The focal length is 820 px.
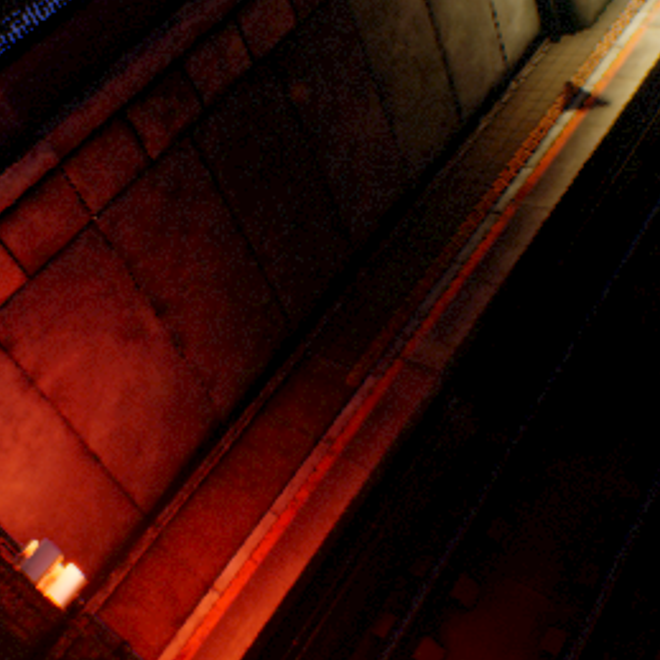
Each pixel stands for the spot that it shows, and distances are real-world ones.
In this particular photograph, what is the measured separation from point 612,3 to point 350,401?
12.0m

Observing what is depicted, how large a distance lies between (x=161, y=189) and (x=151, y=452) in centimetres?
416

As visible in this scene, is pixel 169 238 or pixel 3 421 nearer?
pixel 3 421

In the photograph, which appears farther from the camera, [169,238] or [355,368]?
[355,368]

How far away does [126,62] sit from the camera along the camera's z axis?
34.2 feet

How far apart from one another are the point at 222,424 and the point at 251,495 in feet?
4.62

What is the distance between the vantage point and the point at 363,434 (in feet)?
43.4

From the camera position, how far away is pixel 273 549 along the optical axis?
1240 cm

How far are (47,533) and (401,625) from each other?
510cm

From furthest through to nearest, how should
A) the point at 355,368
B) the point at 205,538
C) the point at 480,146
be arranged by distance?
the point at 480,146
the point at 355,368
the point at 205,538

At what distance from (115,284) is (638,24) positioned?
44.0ft

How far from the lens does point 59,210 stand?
10322mm

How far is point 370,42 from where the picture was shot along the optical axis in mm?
14246

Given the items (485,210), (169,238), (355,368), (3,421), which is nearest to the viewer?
(3,421)

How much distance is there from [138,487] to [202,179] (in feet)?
16.1

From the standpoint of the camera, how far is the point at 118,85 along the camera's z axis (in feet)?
33.7

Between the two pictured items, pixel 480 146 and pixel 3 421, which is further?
pixel 480 146

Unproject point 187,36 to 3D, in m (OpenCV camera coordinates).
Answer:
(-2.02, -4.14, 10.89)

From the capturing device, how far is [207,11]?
11035 millimetres

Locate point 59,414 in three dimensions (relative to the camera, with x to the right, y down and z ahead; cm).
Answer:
(-382, 114, 1133)

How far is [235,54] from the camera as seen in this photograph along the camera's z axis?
1188 centimetres

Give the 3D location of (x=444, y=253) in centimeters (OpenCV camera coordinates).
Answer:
(205, -148, 1530)

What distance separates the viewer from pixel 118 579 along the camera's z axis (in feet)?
42.2
